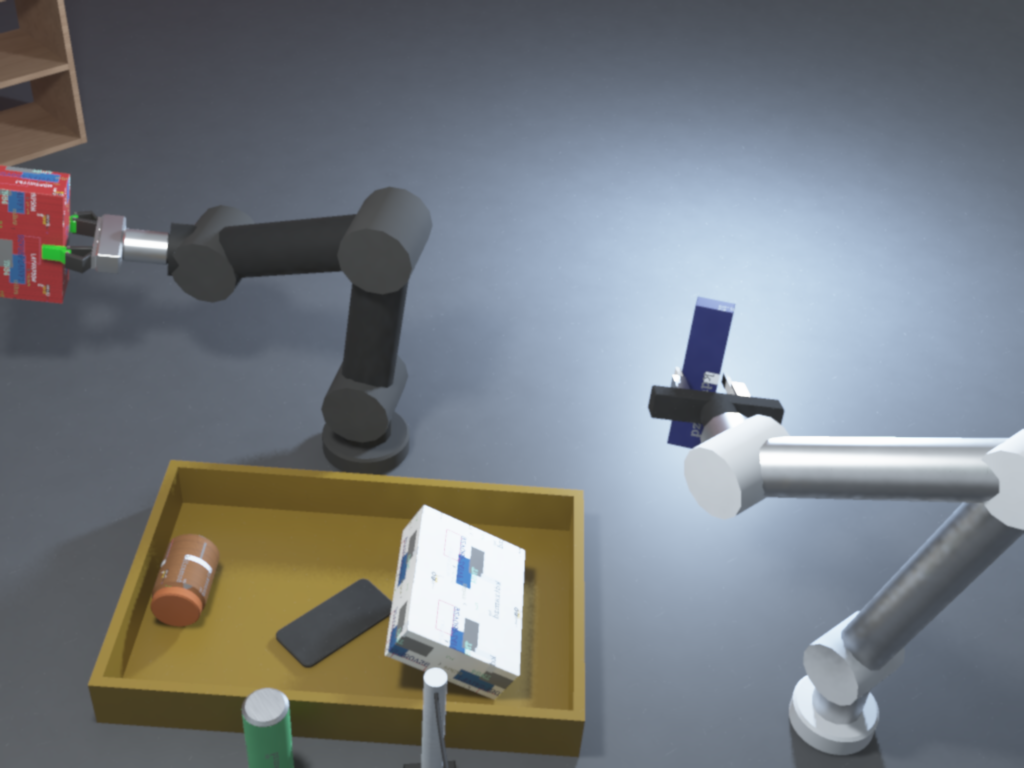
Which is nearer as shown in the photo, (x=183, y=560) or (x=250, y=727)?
(x=250, y=727)

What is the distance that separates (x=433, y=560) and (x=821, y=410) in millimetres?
808

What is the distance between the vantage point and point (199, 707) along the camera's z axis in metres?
1.537

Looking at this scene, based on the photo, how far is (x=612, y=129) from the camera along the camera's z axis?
2.856 meters

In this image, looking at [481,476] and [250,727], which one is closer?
[250,727]

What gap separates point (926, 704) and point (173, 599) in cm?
99.9

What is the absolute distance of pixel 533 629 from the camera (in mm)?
1720

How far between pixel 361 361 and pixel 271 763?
596 millimetres

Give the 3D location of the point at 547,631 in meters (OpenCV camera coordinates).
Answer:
(0.048, 0.337, 1.719)

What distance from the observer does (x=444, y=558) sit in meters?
1.663

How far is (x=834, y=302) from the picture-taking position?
7.802ft

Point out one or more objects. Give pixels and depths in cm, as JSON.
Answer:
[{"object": "box", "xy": [458, 603], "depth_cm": 162.1}]

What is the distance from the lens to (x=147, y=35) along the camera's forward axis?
10.102ft

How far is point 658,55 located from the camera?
3.176m

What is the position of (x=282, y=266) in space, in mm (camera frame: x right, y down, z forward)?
(-328, -168, 1806)

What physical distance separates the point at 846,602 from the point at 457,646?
1.936 feet

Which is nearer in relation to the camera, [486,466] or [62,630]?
[62,630]

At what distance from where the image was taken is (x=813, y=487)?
1299 millimetres
